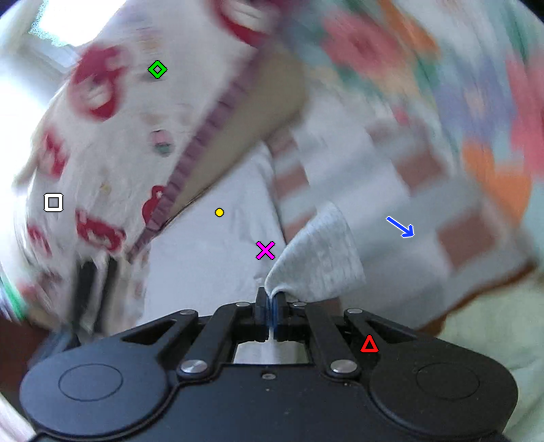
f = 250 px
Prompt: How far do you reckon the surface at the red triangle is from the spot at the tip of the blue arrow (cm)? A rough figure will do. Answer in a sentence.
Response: That's roughly 23 cm.

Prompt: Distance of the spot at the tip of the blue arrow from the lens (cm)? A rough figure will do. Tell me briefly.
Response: Depth: 25 cm.

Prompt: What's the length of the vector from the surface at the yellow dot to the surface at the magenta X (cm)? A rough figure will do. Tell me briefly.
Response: Roughly 17 cm in a straight line.

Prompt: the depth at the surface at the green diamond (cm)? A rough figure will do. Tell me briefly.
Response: 45 cm, roughly.

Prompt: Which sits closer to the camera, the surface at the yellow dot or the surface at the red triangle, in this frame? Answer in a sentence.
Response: That would be the surface at the red triangle.

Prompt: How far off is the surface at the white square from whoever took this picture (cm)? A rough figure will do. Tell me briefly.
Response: 70 cm from the camera.

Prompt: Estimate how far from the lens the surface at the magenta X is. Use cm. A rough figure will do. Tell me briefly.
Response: Approximately 36 cm.

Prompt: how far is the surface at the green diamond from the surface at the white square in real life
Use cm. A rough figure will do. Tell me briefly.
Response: roughly 67 cm

